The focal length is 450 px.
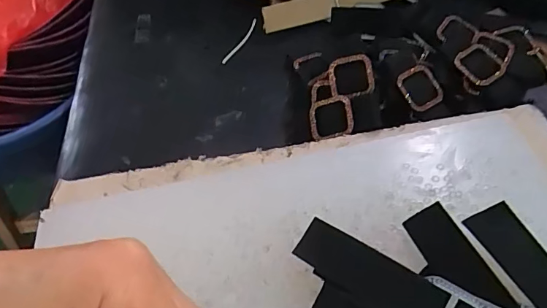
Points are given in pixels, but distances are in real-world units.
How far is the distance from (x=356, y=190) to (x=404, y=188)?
0.078 feet

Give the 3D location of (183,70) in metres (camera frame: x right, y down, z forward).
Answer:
(-0.074, -0.069, 0.368)

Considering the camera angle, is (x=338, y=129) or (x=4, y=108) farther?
(x=4, y=108)

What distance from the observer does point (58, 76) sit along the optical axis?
1.550ft

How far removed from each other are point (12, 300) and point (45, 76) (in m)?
0.405

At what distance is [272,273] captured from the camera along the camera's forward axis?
0.200 m

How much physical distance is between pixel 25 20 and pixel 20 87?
0.227ft

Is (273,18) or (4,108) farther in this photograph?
(4,108)

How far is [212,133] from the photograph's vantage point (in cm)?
31.6

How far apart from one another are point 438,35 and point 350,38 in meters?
0.066

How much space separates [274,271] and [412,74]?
0.562 ft

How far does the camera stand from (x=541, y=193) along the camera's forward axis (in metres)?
0.220

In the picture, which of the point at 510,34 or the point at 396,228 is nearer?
the point at 396,228

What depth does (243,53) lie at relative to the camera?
369mm

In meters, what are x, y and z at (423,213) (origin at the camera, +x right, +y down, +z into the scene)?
(0.068, 0.027, 0.204)

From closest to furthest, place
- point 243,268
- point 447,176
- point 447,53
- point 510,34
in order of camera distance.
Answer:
point 243,268
point 447,176
point 447,53
point 510,34

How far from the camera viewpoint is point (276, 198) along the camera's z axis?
0.225m

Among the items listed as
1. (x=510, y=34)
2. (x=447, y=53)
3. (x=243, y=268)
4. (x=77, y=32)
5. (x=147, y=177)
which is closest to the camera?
(x=243, y=268)

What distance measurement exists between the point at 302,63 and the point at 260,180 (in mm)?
132

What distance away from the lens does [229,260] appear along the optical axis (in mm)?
205

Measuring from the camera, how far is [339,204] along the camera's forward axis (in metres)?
0.218

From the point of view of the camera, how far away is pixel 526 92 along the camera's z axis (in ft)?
1.024

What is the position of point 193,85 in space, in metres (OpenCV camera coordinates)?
(-0.064, -0.055, 0.354)
